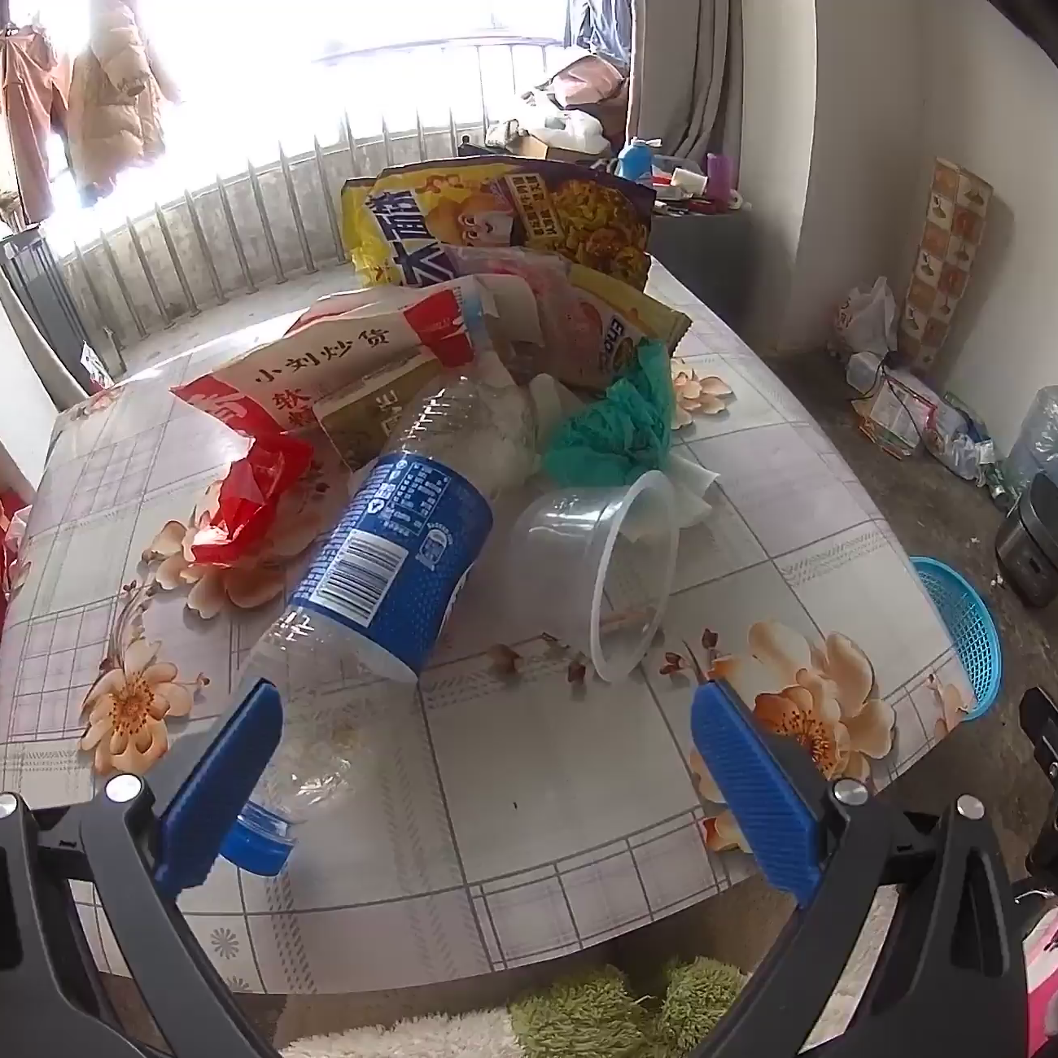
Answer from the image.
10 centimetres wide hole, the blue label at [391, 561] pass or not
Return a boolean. True
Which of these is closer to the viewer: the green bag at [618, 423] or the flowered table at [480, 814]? The flowered table
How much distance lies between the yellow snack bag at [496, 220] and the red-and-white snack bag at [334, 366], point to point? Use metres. Around 0.149 metres
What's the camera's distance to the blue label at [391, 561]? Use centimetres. Around 19.9 centimetres
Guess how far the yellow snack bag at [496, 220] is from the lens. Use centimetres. Around 28.2 centimetres
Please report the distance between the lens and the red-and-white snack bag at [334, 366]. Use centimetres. Around 26.4 centimetres
